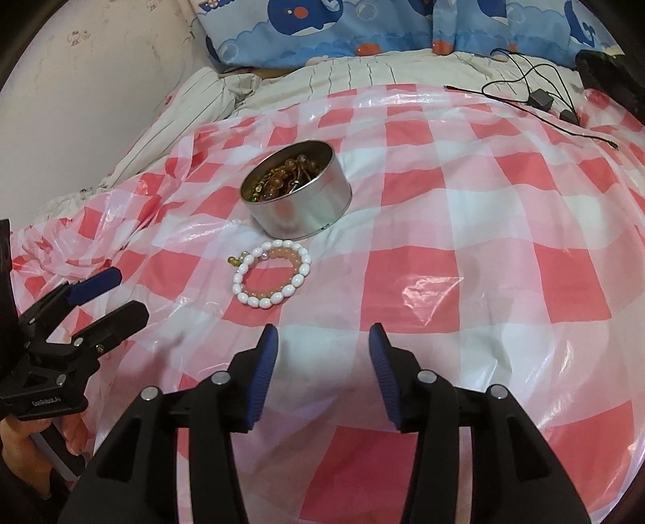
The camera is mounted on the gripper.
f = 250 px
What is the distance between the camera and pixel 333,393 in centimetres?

Pixel 333,393 has a depth from the camera of 11.9 centimetres.

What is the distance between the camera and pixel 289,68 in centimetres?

Pixel 289,68 has a depth from the camera of 66.2 centimetres.

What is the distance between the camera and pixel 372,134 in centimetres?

Pixel 372,134 has a depth from the camera of 27.6 centimetres.

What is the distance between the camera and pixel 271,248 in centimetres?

Pixel 271,248 has a depth from the camera of 21.3 centimetres.

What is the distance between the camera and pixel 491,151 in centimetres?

Pixel 491,151 has a depth from the camera of 18.0 centimetres.

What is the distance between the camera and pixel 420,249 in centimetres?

Pixel 420,249 has a depth from the camera of 14.7 centimetres.

